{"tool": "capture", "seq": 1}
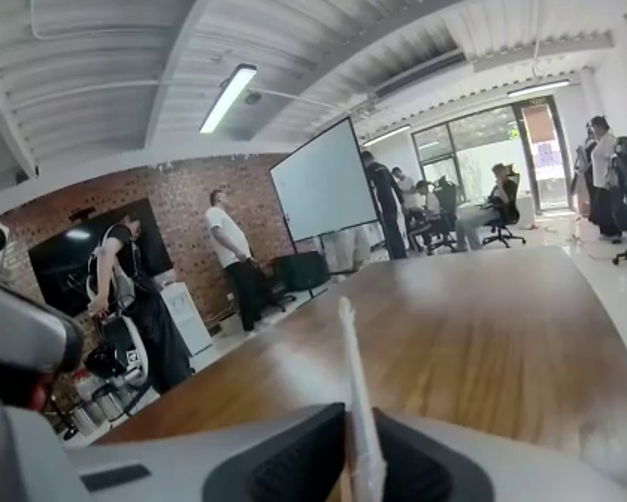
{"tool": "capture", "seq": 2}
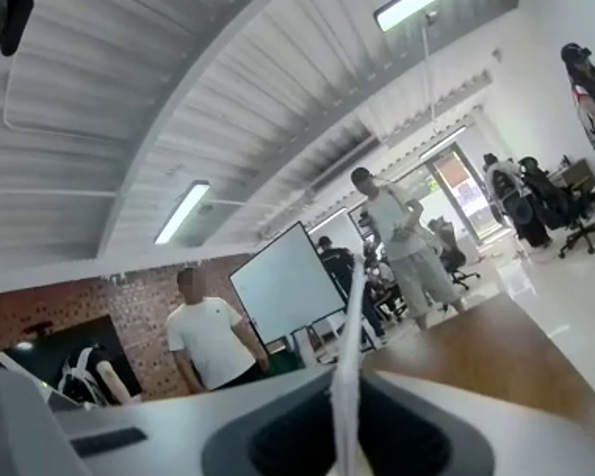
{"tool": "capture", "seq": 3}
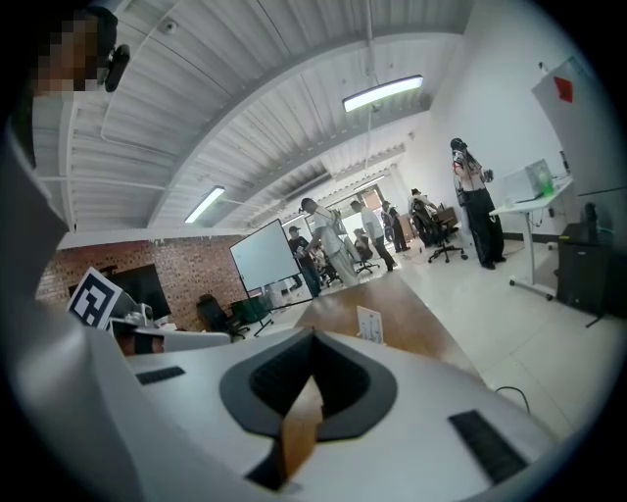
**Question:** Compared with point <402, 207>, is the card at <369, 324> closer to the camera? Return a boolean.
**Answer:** true

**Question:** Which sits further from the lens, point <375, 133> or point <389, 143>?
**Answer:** point <389, 143>

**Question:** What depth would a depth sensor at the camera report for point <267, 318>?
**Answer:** 3260 mm

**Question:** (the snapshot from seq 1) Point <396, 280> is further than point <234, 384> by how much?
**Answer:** 234 mm

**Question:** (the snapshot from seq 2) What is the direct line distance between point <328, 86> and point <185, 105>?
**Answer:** 1524 mm

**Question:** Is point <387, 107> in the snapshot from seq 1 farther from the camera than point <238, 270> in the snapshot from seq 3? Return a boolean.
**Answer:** true

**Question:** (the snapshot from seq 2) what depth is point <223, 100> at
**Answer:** 2118 mm

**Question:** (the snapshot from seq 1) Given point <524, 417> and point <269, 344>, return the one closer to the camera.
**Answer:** point <524, 417>

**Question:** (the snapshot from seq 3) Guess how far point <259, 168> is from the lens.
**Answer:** 2668 mm

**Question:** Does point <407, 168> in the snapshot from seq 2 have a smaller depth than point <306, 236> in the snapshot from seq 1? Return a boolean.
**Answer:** false

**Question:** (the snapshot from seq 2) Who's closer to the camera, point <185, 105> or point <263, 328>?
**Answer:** point <185, 105>

